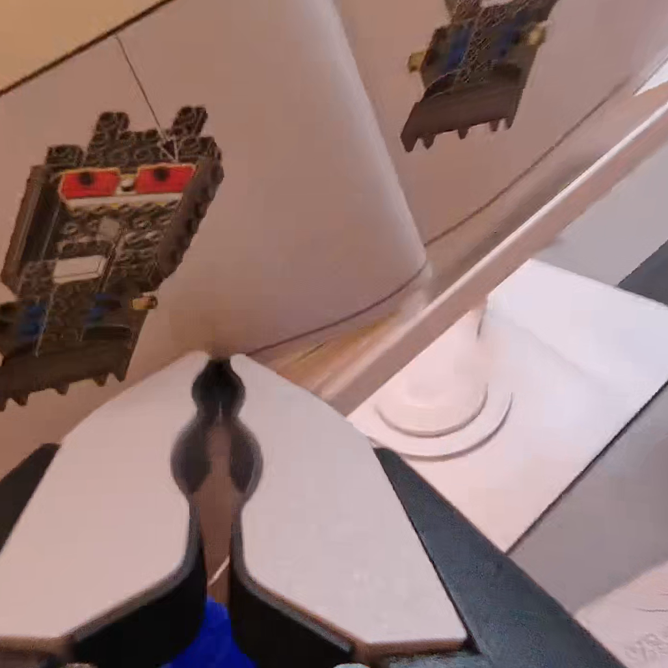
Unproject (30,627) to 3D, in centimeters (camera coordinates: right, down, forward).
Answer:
(-3.7, 3.6, 5.3)

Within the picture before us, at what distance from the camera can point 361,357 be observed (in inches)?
5.80

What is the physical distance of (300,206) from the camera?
0.126m

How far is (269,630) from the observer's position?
65mm

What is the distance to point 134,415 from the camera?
3.71 inches

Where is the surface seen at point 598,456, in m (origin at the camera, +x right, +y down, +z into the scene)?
(0.123, 0.064, 0.287)

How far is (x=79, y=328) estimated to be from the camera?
0.109 metres

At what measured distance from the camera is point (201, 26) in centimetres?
10.3

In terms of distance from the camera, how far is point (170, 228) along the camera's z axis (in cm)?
11.2

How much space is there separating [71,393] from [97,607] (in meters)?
0.067

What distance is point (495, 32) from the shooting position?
0.493 feet

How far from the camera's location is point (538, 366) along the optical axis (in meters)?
0.323

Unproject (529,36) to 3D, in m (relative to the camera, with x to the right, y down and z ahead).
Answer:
(0.045, -0.073, 0.157)
